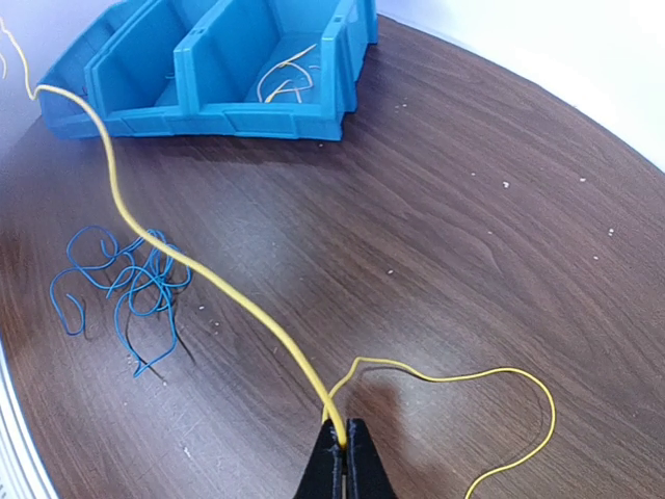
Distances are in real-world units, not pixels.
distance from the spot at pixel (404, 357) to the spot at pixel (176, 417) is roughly 19.2 centimetres
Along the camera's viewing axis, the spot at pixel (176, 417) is 24.8 centimetres out.
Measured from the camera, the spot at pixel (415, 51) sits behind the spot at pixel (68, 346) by 10.2 centimetres.
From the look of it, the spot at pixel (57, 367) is 28.0 centimetres from the camera.
